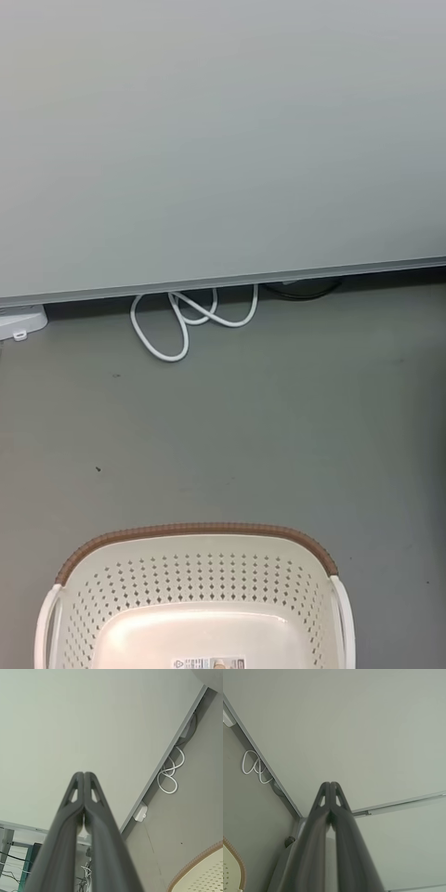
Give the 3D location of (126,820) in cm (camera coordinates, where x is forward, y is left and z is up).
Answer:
(102.0, -7.4, -20.6)

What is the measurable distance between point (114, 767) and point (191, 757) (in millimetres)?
310

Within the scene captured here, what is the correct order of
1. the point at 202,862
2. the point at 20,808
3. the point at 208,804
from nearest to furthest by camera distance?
the point at 202,862, the point at 208,804, the point at 20,808

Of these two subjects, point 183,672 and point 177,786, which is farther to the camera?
point 177,786

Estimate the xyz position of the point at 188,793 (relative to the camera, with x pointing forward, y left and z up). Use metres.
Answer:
(0.761, -0.291, -0.050)

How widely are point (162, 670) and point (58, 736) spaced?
436 millimetres

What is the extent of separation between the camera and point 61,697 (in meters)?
0.626

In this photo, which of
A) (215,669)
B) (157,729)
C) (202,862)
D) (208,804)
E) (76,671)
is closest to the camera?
(215,669)

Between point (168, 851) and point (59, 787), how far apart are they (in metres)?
0.521

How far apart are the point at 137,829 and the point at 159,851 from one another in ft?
0.723

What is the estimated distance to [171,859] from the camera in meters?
0.777

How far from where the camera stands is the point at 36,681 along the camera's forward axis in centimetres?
58.2

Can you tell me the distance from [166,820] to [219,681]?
63.2 centimetres

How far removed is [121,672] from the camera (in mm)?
618

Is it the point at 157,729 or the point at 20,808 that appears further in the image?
the point at 20,808

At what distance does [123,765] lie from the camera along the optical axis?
32.53 inches

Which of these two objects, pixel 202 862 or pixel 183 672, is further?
pixel 183 672

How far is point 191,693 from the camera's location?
0.701 metres

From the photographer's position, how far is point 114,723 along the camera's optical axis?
713mm

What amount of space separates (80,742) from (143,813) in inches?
20.13

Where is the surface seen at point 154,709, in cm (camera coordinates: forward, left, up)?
(70.9, -15.9, 26.6)

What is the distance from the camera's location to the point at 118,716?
2.297 feet

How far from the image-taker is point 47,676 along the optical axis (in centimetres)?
58.0
